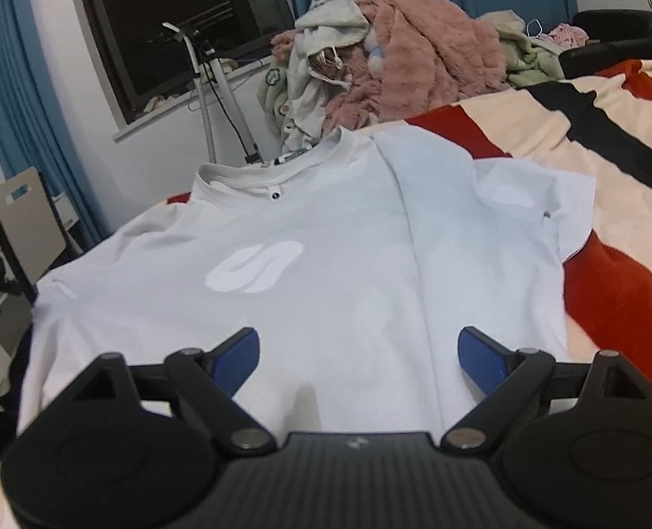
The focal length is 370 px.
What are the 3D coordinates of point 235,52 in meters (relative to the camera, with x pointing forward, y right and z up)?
(1.456, -0.437, 0.962)

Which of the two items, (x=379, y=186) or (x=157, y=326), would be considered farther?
(x=379, y=186)

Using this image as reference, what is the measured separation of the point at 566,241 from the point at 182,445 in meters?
0.269

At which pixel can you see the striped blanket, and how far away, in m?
[651, 196], 0.248 m

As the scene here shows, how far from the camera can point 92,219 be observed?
1576 mm

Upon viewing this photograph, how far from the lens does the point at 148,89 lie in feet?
4.909

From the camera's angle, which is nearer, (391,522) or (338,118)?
(391,522)

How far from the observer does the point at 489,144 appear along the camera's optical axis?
416 millimetres

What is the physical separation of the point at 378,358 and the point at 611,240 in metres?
0.216

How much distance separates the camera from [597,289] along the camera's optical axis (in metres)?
0.192

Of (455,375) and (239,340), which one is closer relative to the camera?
(239,340)

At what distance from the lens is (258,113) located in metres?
1.422

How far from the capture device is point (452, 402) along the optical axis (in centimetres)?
15.9

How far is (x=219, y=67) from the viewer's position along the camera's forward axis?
3.722 feet

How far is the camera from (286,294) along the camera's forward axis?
0.923ft

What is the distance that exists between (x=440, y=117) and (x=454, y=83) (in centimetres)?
58.6

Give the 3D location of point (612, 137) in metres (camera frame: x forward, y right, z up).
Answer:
(0.341, 0.359, 0.159)

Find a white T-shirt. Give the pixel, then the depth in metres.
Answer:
[334, 255], 0.301 metres

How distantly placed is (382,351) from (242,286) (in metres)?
0.152
